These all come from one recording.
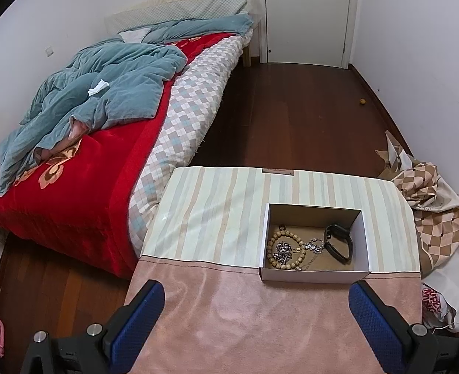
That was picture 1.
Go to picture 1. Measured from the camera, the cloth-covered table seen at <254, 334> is 0.306 meters away.
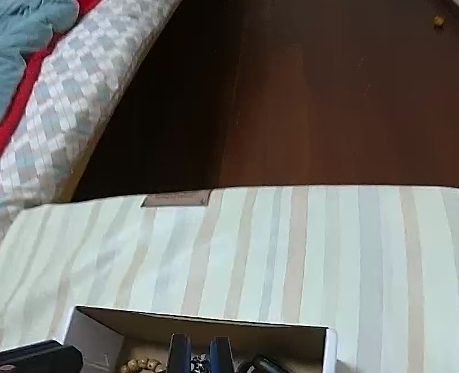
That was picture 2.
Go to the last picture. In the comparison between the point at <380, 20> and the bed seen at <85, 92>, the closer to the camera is the bed seen at <85, 92>.
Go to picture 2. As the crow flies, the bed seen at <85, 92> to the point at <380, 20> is 1.278 meters.
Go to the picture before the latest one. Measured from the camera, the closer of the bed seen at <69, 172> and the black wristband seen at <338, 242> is the black wristband.
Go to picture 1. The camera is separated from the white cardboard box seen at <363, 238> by 0.320 meters.
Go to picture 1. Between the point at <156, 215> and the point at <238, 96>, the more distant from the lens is the point at <238, 96>.
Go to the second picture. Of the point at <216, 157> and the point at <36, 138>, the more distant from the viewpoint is the point at <216, 157>.
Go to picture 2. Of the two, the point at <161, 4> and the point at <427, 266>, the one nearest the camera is the point at <427, 266>.
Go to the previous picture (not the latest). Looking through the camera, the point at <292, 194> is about 0.470 meters away.
